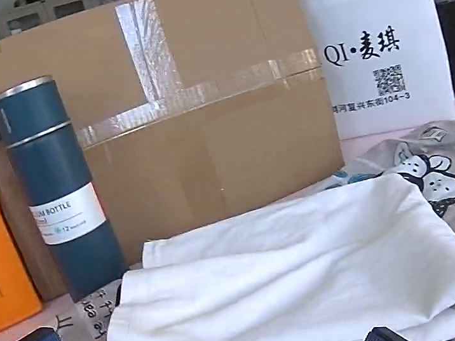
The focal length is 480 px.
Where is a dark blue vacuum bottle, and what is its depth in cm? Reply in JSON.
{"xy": [33, 123], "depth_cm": 37.8}
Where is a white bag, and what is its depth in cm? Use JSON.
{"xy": [372, 14], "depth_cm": 59.4}
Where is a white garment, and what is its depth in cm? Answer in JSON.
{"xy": [276, 295], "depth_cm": 29.2}
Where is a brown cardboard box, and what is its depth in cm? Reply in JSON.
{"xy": [262, 138], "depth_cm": 55.2}
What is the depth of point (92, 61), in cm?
46.5
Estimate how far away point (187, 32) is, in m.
0.497
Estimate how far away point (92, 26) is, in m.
0.460
